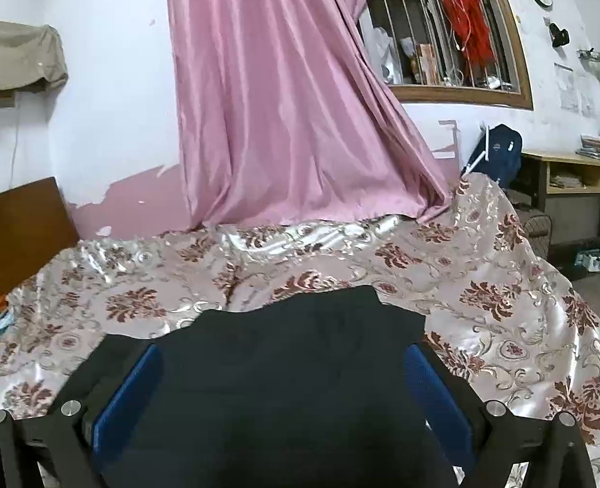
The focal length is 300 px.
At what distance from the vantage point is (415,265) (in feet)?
2.378

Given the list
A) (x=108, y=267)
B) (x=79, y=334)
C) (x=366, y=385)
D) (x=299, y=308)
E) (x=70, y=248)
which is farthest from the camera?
(x=70, y=248)

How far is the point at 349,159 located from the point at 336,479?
1.096m

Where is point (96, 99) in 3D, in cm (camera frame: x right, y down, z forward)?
(-105.6, -79.1, 118.3)

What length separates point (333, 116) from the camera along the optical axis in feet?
3.553

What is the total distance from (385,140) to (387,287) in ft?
2.526

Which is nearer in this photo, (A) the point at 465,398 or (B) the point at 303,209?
(A) the point at 465,398

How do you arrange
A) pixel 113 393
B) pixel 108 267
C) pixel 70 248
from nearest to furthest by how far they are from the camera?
pixel 113 393 < pixel 108 267 < pixel 70 248

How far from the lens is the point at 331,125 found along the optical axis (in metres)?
1.087

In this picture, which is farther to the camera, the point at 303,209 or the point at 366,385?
the point at 303,209

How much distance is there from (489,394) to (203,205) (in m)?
1.225

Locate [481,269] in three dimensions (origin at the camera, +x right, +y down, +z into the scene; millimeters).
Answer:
(493, 62, 706)

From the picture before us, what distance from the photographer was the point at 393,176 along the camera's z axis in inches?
45.94

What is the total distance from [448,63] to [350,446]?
1.570 meters

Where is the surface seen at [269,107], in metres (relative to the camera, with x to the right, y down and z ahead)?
(-0.117, -0.562, 1.143)

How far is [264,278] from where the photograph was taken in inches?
27.34

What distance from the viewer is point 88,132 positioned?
124.2 centimetres

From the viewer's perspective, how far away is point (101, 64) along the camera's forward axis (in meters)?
1.117

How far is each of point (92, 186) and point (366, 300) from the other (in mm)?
1620

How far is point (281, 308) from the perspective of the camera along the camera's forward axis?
14.68 inches

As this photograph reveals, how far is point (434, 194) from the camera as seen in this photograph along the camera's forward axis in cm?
110.4

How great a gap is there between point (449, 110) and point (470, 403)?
56.89 inches

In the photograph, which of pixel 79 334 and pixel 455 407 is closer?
pixel 455 407
